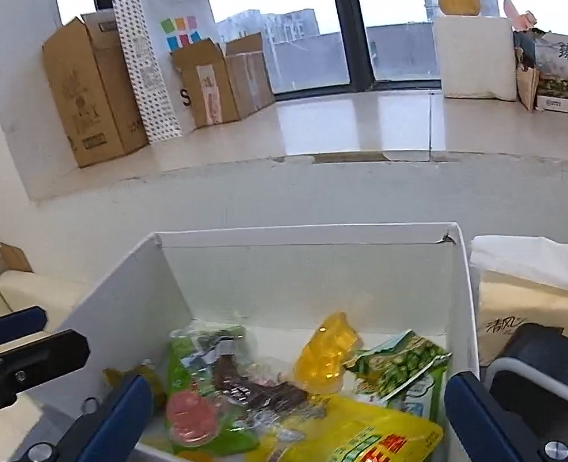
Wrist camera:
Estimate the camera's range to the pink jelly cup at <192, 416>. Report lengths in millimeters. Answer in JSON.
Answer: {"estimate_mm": 240}
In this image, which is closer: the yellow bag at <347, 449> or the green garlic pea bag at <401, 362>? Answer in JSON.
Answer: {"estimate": "yellow bag"}
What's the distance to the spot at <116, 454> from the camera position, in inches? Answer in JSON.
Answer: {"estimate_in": 2.7}
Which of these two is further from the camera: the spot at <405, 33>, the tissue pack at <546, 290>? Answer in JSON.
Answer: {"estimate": "spot at <405, 33>"}
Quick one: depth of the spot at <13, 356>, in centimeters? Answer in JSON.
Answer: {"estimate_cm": 11.0}
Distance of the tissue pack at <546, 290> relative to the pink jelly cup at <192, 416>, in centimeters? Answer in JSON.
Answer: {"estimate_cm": 28.7}
